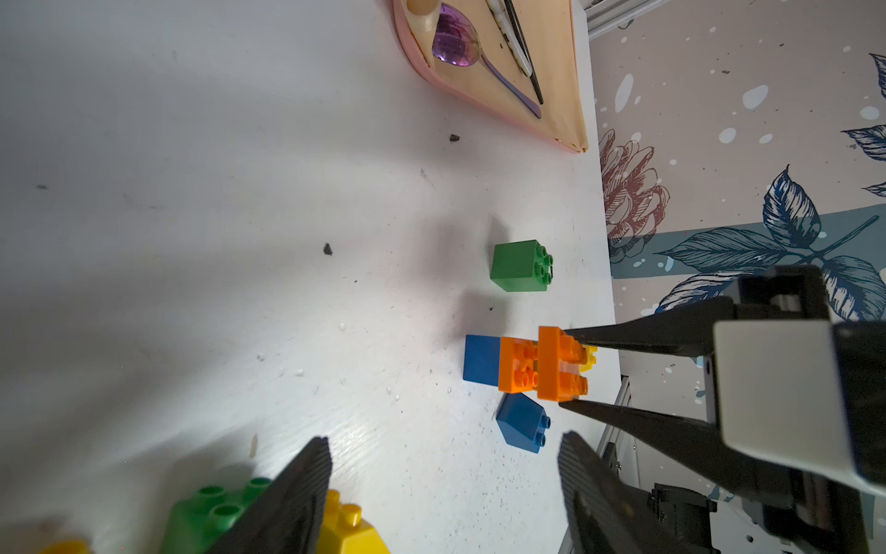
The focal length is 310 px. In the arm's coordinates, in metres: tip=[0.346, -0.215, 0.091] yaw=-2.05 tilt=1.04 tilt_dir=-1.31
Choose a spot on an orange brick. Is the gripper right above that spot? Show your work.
Orange brick: pixel (561, 352)
Going straight down, the gripper lands at: (311, 405)
Offset right in the image ≈ 0.105 m
Offset up in the image ≈ 0.019 m
Image right, in the arm's axes = (cos(yaw), sin(yaw)) = (cos(-2.05), sin(-2.05)) = (-0.461, -0.887)
Image up, in the arm's axes = (-sin(yaw), cos(yaw)) = (0.887, -0.461)
Move = offset right · image right + offset up · image up = 0.105 · (-0.461, -0.887) + 0.019 · (0.887, -0.461) = (-0.032, -0.102) m
New position = tip + move = (0.346, -0.215) + (-0.032, -0.102) = (0.314, -0.317) m
Distance to move = √((-0.032)² + (-0.102)²) = 0.107 m
Lined up (within 0.02 m)? 0.107 ≥ 0.02, so no
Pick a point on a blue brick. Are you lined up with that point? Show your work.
Blue brick: pixel (521, 418)
Going straight down, the gripper lands at: (311, 405)
Offset right in the image ≈ 0.179 m
Offset up in the image ≈ -0.040 m
Image right, in the arm's axes = (cos(yaw), sin(yaw)) = (cos(-2.05), sin(-2.05)) = (-0.461, -0.887)
Image up, in the arm's axes = (-sin(yaw), cos(yaw)) = (0.887, -0.461)
Move = offset right · image right + offset up · image up = 0.179 · (-0.461, -0.887) + (-0.040) · (0.887, -0.461) = (-0.118, -0.140) m
New position = tip + move = (0.346, -0.215) + (-0.118, -0.140) = (0.228, -0.355) m
Distance to move = √((-0.118)² + (-0.140)²) = 0.183 m
Lined up (within 0.02 m)? 0.183 ≥ 0.02, so no
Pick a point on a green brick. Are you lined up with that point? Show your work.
Green brick: pixel (521, 260)
Going straight down, the gripper lands at: (311, 405)
Offset right in the image ≈ 0.161 m
Offset up in the image ≈ 0.083 m
Image right, in the arm's axes = (cos(yaw), sin(yaw)) = (cos(-2.05), sin(-2.05)) = (-0.461, -0.887)
Image up, in the arm's axes = (-sin(yaw), cos(yaw)) = (0.887, -0.461)
Move = offset right · image right + offset up · image up = 0.161 · (-0.461, -0.887) + 0.083 · (0.887, -0.461) = (-0.001, -0.181) m
New position = tip + move = (0.346, -0.215) + (-0.001, -0.181) = (0.345, -0.396) m
Distance to move = √((-0.001)² + (-0.181)²) = 0.181 m
Lined up (within 0.02 m)? 0.181 ≥ 0.02, so no
